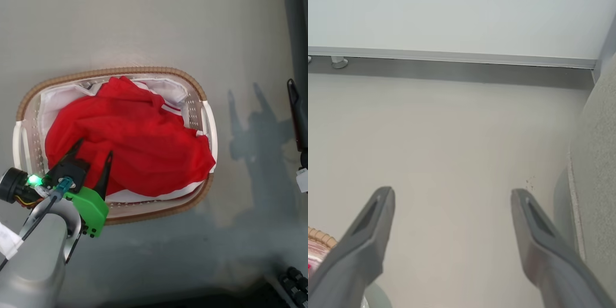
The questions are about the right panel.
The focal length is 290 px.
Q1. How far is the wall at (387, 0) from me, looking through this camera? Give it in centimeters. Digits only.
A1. 52.4

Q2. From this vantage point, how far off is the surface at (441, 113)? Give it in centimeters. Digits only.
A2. 59.3

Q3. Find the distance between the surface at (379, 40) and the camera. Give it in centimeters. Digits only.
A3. 58.5

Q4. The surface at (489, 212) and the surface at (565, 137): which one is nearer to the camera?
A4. surface at (489, 212)

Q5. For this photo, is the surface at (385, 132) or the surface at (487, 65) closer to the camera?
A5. surface at (385, 132)

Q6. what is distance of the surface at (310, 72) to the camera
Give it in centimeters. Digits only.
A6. 68.5

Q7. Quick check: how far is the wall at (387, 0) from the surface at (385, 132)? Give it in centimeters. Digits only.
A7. 23.4

